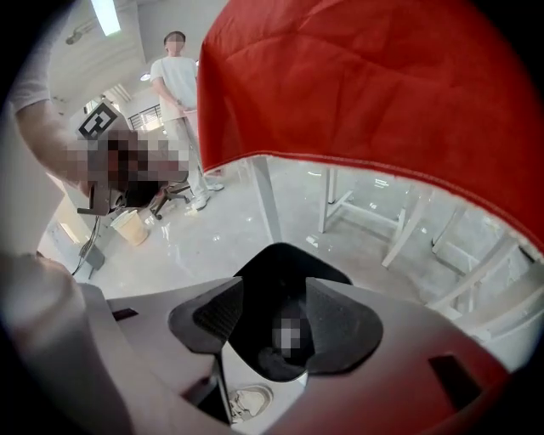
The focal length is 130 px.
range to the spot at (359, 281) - 40.8 cm
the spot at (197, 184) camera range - 116.3 cm
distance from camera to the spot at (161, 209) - 136.6 cm
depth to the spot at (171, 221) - 106.1 cm
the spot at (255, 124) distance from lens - 22.3 cm
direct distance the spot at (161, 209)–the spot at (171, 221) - 57.7 cm
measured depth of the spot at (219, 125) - 25.0 cm
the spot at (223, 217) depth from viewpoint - 92.6 cm
